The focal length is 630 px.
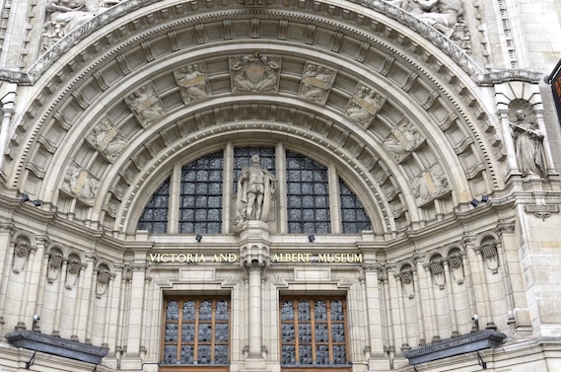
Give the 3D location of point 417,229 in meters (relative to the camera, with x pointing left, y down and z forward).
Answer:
(-3.80, 1.22, 17.57)

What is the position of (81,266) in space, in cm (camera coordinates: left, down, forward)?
(542, 220, 1682)

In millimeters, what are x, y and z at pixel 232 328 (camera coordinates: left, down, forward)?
(1369, 4019, 17514)

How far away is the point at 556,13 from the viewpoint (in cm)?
1899

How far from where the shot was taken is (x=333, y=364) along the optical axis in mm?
17281

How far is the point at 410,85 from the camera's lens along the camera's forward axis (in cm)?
1853

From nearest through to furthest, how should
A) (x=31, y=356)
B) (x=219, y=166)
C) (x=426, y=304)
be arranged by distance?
(x=31, y=356) < (x=426, y=304) < (x=219, y=166)

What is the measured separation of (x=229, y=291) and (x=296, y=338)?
2.35 metres

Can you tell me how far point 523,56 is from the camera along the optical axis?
58.8ft

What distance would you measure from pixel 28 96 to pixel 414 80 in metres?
10.7

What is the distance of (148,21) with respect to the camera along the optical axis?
1841 centimetres

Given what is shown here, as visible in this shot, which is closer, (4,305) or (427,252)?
(4,305)

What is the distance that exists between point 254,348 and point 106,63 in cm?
910

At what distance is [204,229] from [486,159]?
834 cm

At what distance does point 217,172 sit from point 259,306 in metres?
4.96

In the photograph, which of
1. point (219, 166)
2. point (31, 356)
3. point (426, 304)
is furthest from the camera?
point (219, 166)

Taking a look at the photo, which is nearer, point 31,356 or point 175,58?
point 31,356

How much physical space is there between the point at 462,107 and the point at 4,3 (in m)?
13.4

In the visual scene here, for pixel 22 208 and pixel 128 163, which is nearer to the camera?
pixel 22 208

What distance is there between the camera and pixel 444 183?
17.6m

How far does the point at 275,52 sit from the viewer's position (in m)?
19.6

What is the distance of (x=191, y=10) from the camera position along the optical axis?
61.7 ft

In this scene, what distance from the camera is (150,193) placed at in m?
19.4
